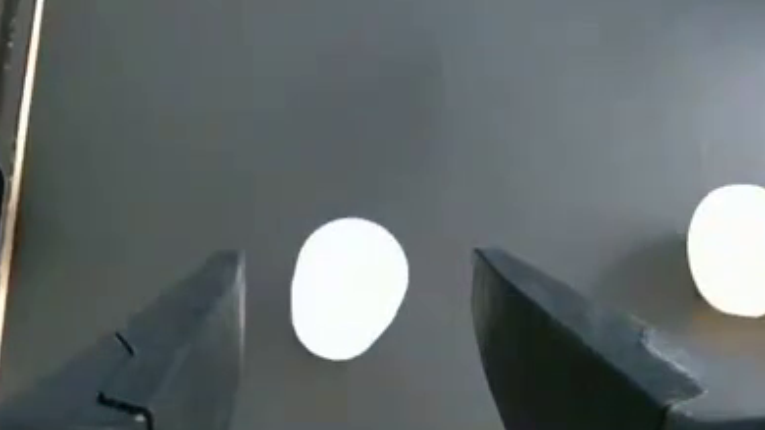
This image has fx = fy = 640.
<question>State whether the white cap near (744,260) appears left or right of the gripper.
a) left b) right</question>
<answer>b</answer>
<question>For this image, determine the depth of the white cap near (744,260).
a) 13.9 centimetres b) 33.7 centimetres c) 9.0 centimetres d) 21.7 centimetres</question>
<answer>d</answer>
